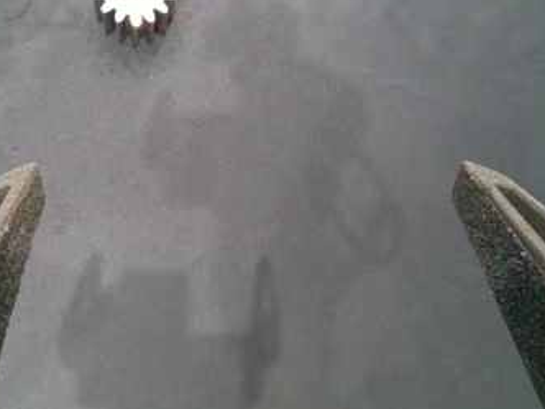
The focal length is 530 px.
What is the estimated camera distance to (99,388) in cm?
30.2

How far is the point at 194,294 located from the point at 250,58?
0.504 ft

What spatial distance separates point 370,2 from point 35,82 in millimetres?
224

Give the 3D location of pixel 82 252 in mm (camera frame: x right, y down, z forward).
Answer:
(-114, 29, 307)

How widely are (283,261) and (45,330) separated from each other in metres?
0.15

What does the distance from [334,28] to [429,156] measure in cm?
10.4

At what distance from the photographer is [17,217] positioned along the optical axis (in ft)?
0.34

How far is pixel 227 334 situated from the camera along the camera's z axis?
0.32 m

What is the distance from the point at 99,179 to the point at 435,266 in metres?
0.22

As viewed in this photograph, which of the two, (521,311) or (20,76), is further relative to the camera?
(20,76)

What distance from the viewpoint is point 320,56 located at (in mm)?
354

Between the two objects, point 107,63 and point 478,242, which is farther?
point 107,63

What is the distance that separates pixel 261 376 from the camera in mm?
325

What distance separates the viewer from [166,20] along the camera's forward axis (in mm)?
318

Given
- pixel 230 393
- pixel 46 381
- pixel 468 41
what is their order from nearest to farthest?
pixel 46 381 → pixel 230 393 → pixel 468 41

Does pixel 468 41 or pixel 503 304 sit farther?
pixel 468 41

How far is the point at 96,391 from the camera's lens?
301 millimetres

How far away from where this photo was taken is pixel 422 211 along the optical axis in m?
0.36

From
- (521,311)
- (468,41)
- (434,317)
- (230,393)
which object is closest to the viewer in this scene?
(521,311)

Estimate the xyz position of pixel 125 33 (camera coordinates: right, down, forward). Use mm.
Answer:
(-92, -106, 322)

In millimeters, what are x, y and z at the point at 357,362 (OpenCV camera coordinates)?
(51, 98, 340)

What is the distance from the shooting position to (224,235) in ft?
1.08

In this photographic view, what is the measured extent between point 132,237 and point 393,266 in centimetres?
16.5
